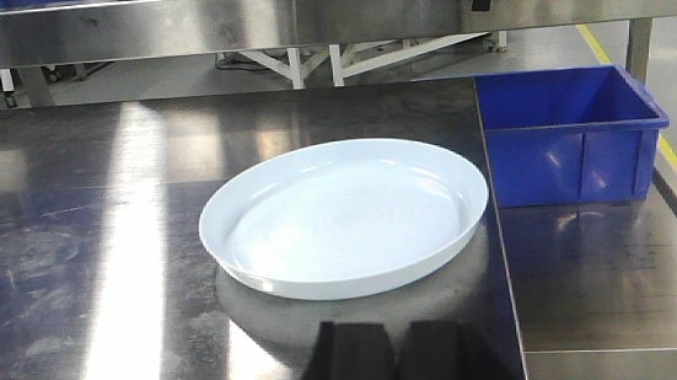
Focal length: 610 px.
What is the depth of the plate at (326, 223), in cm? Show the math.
Actual size ≈ 17.3 cm
Edge pixels: (206, 247), (487, 191)
Apparent size = √((487 - 206)² + (247 - 191)²) = 287 px
Depth = focal length × actual size / apparent size = 610 × 17.3 / 287 = 36.8 cm
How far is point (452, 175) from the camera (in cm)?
41.9
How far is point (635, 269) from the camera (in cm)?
97.9
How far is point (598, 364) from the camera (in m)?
0.83
